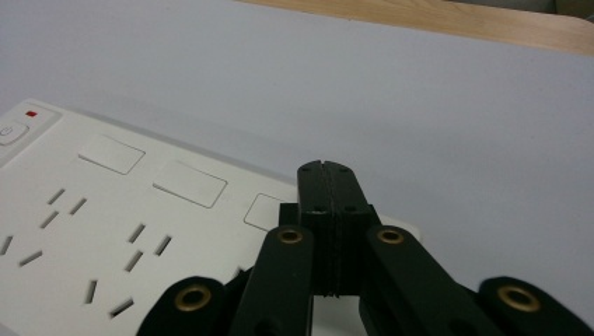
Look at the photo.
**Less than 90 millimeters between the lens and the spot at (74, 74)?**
No.

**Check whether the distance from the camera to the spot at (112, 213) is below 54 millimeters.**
No.

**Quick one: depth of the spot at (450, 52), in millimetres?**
211

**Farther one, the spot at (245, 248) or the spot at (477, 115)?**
spot at (477, 115)

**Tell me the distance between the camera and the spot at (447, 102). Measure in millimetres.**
182

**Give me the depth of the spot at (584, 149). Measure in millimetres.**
156

